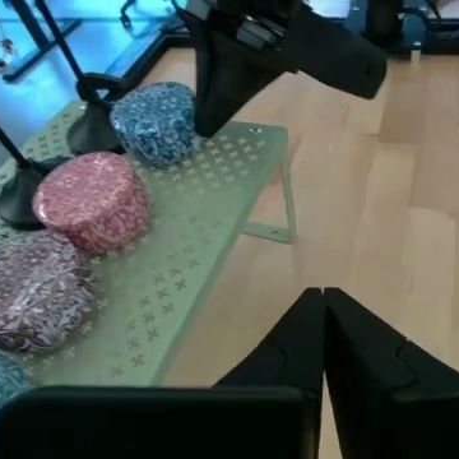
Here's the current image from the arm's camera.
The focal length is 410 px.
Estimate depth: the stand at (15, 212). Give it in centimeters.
28.7 cm
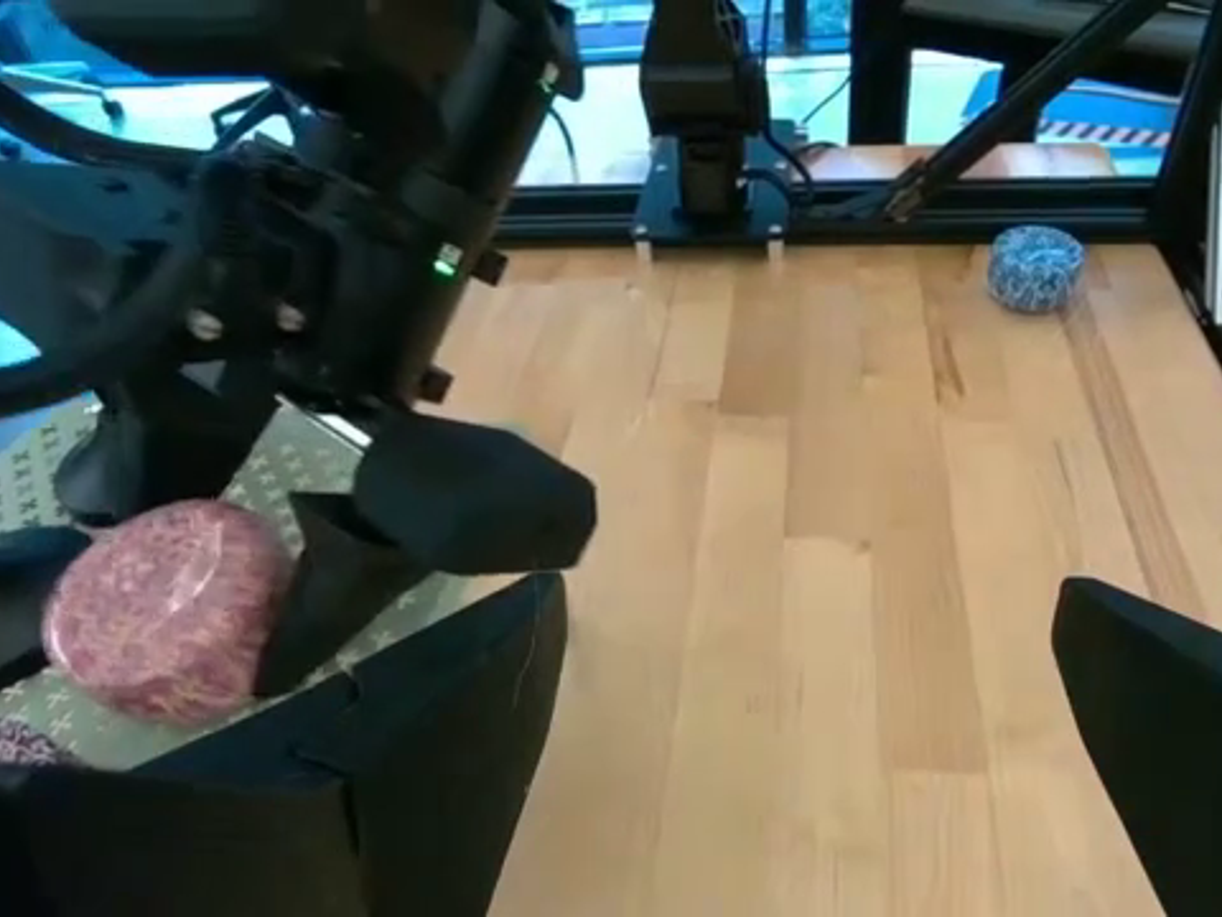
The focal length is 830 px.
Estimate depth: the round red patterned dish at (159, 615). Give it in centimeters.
22.8 cm
